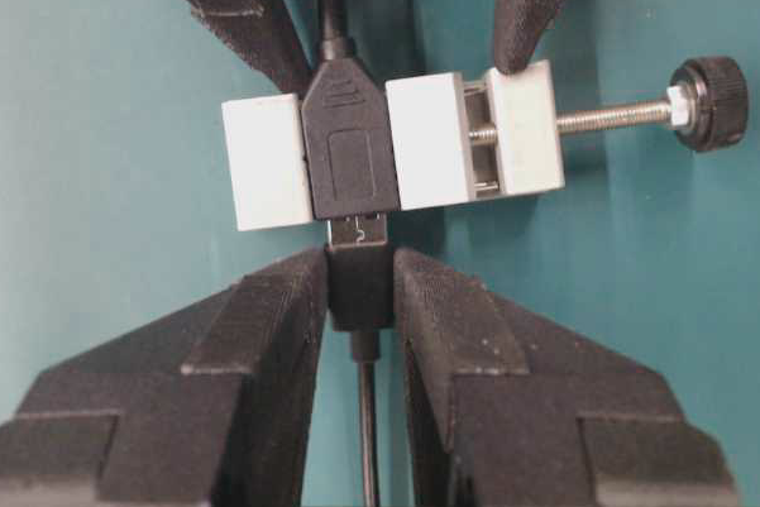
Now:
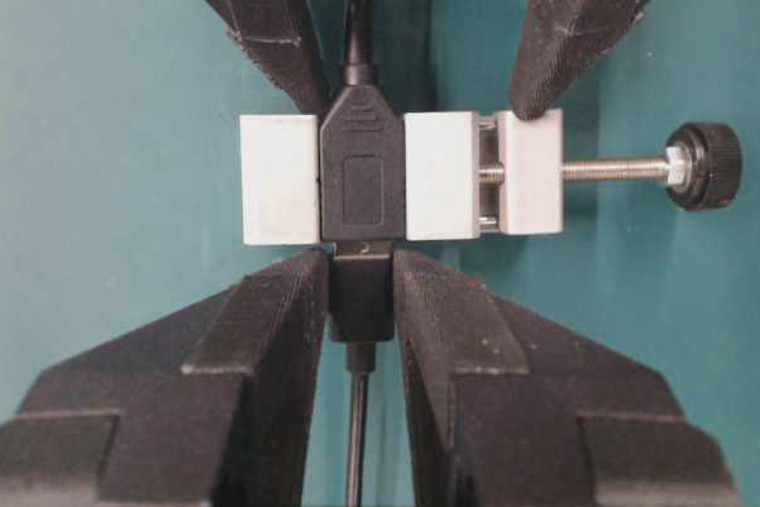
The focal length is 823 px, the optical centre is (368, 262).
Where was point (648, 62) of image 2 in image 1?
[641, 2]
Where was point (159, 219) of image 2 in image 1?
[157, 215]
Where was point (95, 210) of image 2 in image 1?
[93, 212]
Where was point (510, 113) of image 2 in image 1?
[494, 69]
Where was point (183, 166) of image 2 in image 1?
[176, 159]
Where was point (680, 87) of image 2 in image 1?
[680, 25]
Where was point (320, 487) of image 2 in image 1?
[346, 476]
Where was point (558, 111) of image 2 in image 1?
[545, 62]
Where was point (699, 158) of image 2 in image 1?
[701, 94]
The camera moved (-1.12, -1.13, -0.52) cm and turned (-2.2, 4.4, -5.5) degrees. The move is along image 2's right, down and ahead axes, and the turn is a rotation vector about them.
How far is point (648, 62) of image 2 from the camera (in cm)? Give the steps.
In image 1: (641, 2)
Lens distortion: small
Without the rotation = (641, 2) rotated by (2.2, -4.4, 5.5) degrees = (600, -2)
Parallax in y = -2 - 62 = -64 px
Pixels from centre = -2 - 262 = -264 px
Depth = (focal length × move down - pixels from centre × move ahead) / parallax = (823 × (-1.13) - (-264) × (-0.52)) / (-64) = (-929.99 - 137.28) / (-64) = -1067.27 / (-64) = 16.7 cm
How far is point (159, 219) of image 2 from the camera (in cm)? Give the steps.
In image 1: (157, 215)
Lens distortion: small
Without the rotation = (157, 215) rotated by (2.2, -4.4, 5.5) degrees = (95, 158)
Parallax in x = 95 - 159 = -64 px
Pixels from centre = 95 - 368 = -273 px
Depth = (focal length × move right - pixels from centre × move ahead) / parallax = (823 × (-1.12) - (-273) × (-0.52)) / (-64) = (-921.76 - 141.96) / (-64) = -1063.72 / (-64) = 16.6 cm
